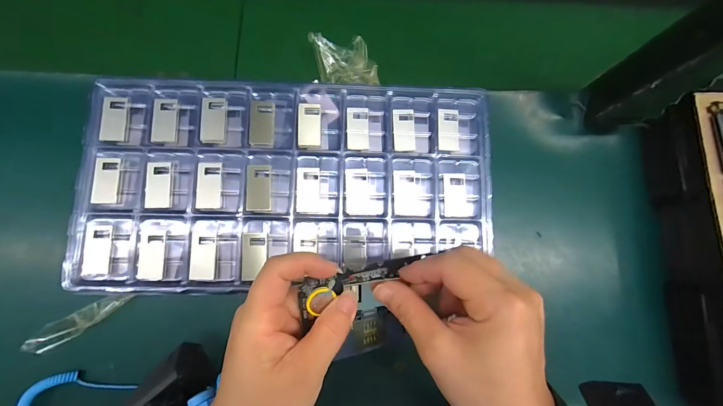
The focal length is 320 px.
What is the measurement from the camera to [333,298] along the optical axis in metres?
0.211

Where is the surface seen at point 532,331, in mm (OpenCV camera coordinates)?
(91, 68, 173)

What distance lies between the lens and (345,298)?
21.1cm

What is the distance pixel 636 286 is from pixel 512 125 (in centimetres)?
21.9

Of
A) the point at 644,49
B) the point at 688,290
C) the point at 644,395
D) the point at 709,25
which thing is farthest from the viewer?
the point at 688,290

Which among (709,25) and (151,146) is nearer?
(709,25)

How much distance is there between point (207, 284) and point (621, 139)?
1.551 ft

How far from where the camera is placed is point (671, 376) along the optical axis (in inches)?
13.24

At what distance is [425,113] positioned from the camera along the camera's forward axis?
0.336 m

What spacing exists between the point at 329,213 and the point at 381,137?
0.093 meters

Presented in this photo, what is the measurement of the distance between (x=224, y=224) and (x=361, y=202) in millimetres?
133

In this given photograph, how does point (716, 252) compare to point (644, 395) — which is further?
point (716, 252)

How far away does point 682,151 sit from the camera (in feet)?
1.094

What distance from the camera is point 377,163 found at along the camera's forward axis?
32.7 centimetres

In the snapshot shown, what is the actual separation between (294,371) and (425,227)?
0.185 metres

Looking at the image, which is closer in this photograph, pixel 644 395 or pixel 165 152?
pixel 644 395

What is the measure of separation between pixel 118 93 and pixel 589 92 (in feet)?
1.599

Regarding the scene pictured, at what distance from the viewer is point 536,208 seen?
0.364m

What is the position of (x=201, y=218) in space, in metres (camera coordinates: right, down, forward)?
(-0.150, 0.014, 0.304)

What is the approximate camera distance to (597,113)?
0.341 meters

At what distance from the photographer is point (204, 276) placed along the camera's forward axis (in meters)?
0.298

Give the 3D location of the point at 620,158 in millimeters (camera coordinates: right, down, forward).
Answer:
(301, -52, 377)

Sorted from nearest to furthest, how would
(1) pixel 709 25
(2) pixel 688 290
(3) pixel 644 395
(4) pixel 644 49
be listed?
1. (3) pixel 644 395
2. (1) pixel 709 25
3. (4) pixel 644 49
4. (2) pixel 688 290
